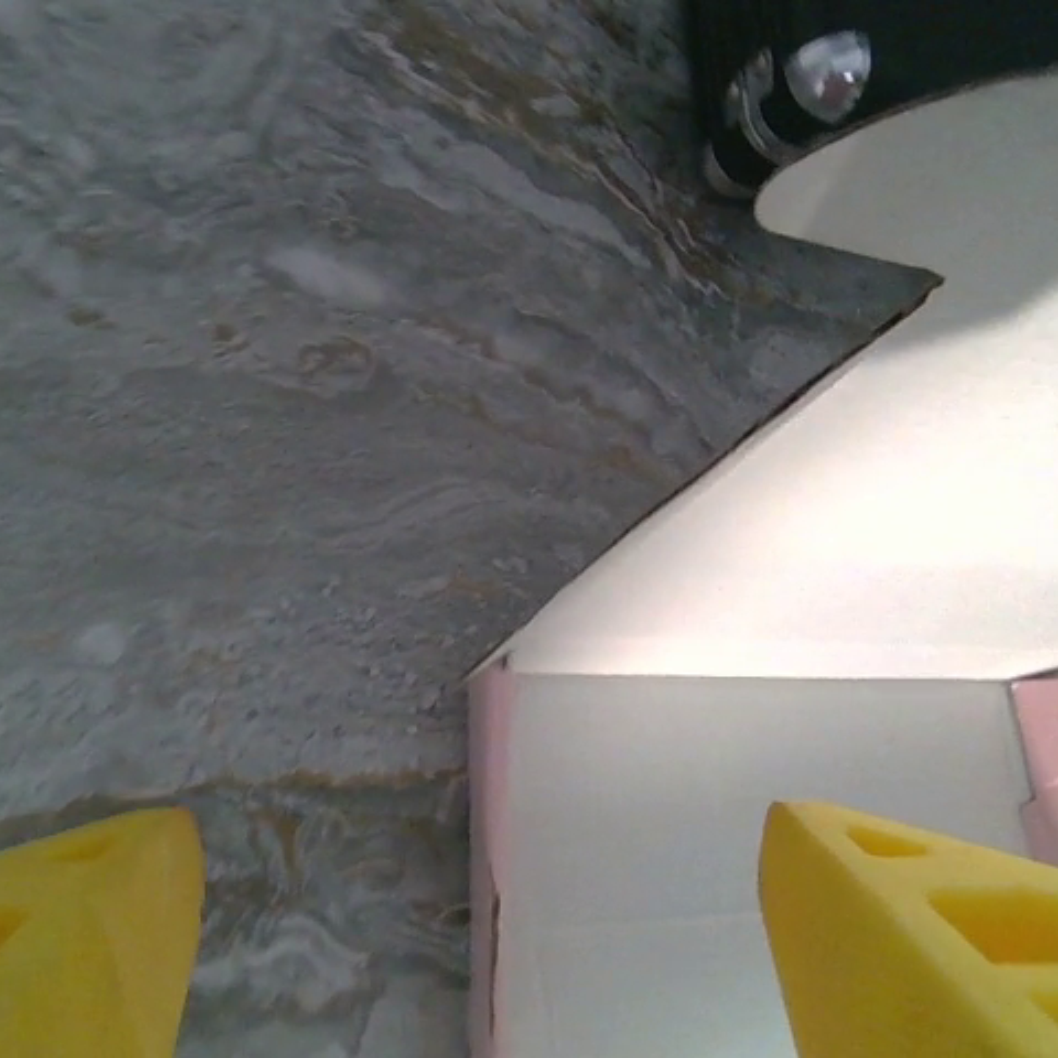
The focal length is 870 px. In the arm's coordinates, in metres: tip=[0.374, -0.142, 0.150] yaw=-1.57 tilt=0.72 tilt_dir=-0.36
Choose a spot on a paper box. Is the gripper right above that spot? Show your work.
Paper box: pixel (653, 805)
Spot straight below the gripper: (318, 779)
Gap right in the picture ~ 0.095 m
Gap up in the picture ~ -0.008 m
Picture right, in the arm's axes = (cos(yaw), sin(yaw)) = (cos(-1.57), sin(-1.57)) = (0.001, -1.000)
Picture up, in the arm's axes = (-sin(yaw), cos(yaw)) = (1.000, 0.001)
Move = gap right * picture right + gap up * picture up = 0.095 * (0.001, -1.000) + (-0.008) * (1.000, 0.001) = (-0.008, -0.095) m
Target = tip + move = (0.374, -0.142) + (-0.008, -0.095) = (0.366, -0.237) m
Distance to move = sqrt((-0.008)**2 + (-0.095)**2) = 0.095 m
Lined up (within 0.02 m)? 0.095 >= 0.02, so no
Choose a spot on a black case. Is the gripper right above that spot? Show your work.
Black case: pixel (984, 36)
Spot straight below the gripper: (318, 779)
Gap right in the picture ~ 0.171 m
Gap up in the picture ~ 0.205 m
Picture right, in the arm's axes = (cos(yaw), sin(yaw)) = (cos(-1.57), sin(-1.57)) = (0.001, -1.000)
Picture up, in the arm's axes = (-sin(yaw), cos(yaw)) = (1.000, 0.001)
Move = gap right * picture right + gap up * picture up = 0.171 * (0.001, -1.000) + 0.205 * (1.000, 0.001) = (0.205, -0.171) m
Target = tip + move = (0.374, -0.142) + (0.205, -0.171) = (0.579, -0.313) m
Distance to move = sqrt(0.205**2 + (-0.171)**2) = 0.267 m
Lined up (within 0.02 m)? 0.267 >= 0.02, so no
